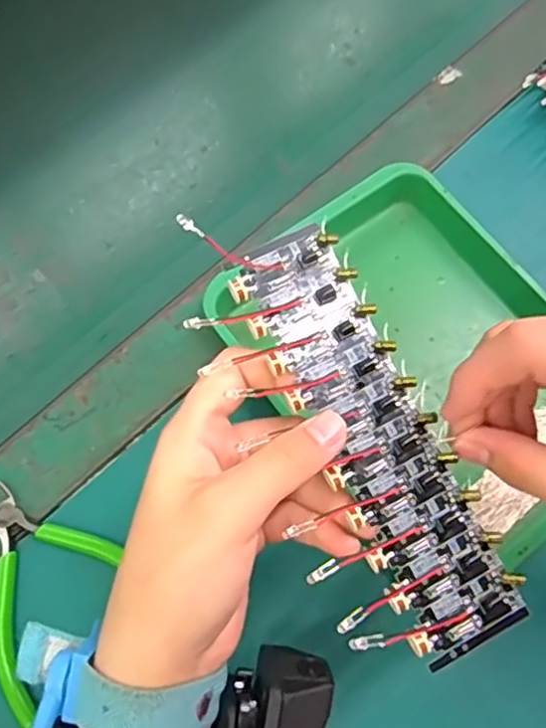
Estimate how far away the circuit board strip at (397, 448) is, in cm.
24.2
